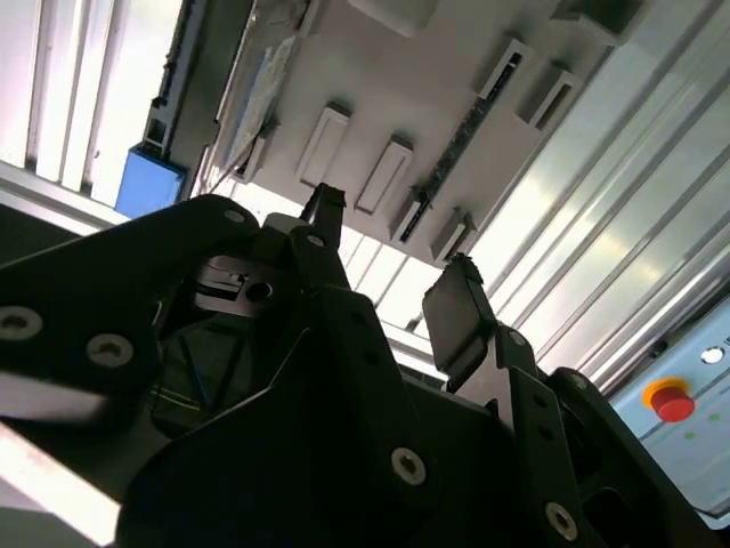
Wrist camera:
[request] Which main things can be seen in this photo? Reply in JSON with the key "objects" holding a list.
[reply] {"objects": ["black robot gripper", "grey plate with raised rectangular holders", "grooved metal surface", "light blue panel", "red knob with a yellow-orange collar", "blue block"]}
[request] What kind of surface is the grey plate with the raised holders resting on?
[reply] It is resting on a shiny, grooved metal surface.
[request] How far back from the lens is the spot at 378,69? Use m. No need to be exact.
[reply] About 0.28 m.
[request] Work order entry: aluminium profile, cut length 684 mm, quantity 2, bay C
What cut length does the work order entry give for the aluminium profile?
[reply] 684 mm
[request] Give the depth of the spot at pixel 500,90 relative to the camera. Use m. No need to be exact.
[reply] About 0.26 m.
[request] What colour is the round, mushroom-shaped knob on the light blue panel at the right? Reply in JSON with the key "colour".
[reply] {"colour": "red"}
